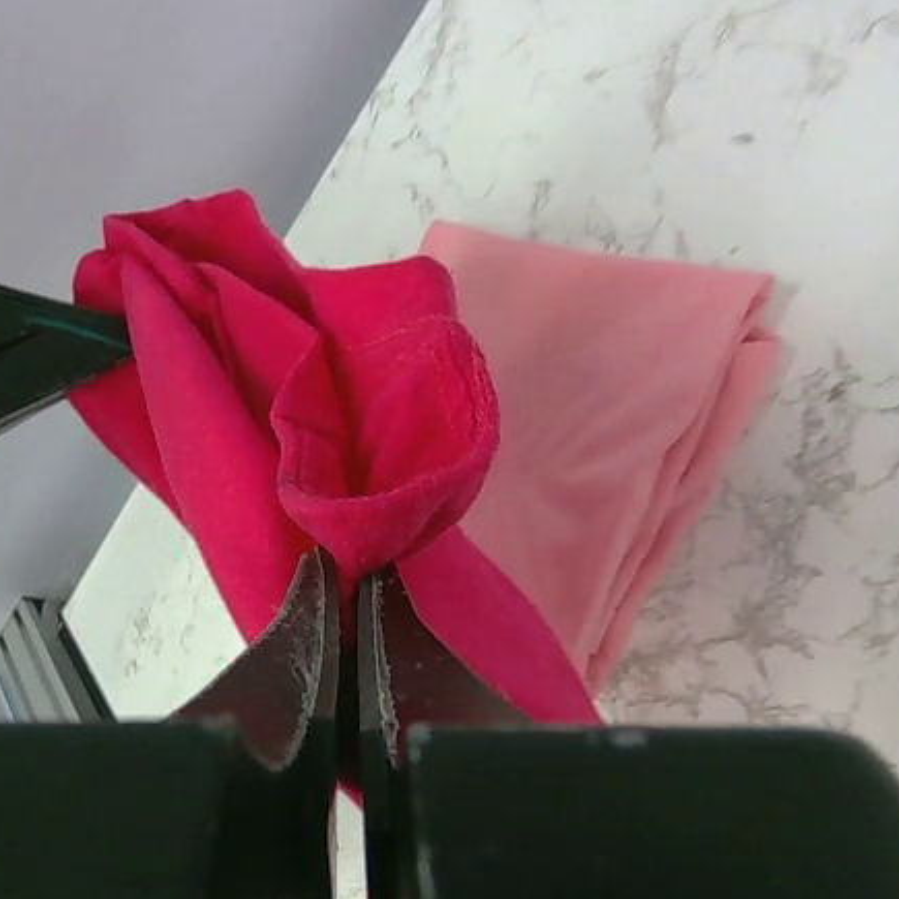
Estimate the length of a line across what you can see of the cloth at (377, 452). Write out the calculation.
True span ≈ 27.5 cm
Endpoints: (75, 403), (699, 506)
Span in the image = √((699 − 75)² + (506 − 403)²) = 632 px
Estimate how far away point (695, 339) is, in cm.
37.9
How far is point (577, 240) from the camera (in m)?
0.45
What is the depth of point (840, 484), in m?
0.34
